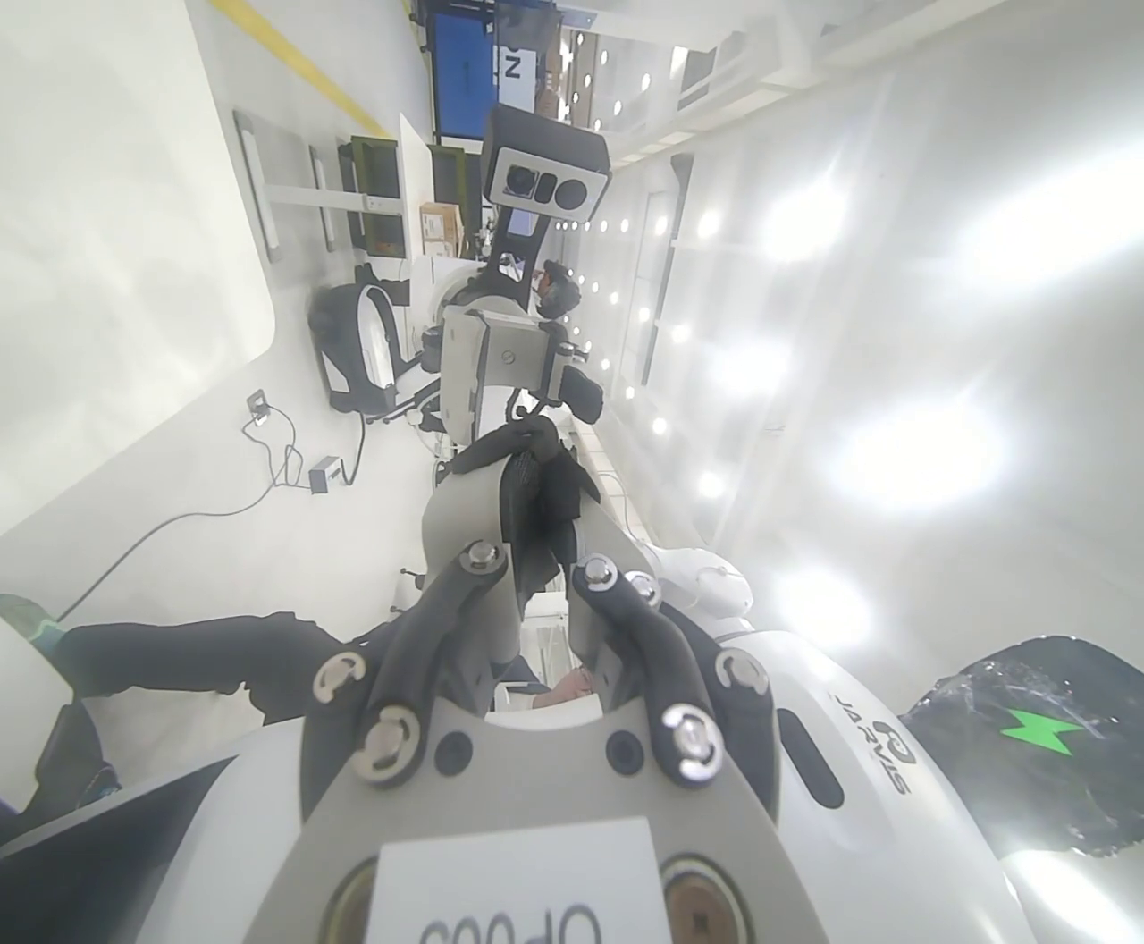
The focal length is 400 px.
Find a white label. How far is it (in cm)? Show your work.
Position in the image: (585, 883)
Edges: (376, 880), (660, 880)
Apparent size = 660 - 376 = 284 px
Physical size: about 3.6 cm
Depth = focal length * physical size / apparent size = 400 * 3.6 / 284 = 5.1 cm
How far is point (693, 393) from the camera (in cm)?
558.6
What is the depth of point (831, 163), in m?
3.892
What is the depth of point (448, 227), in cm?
190.3
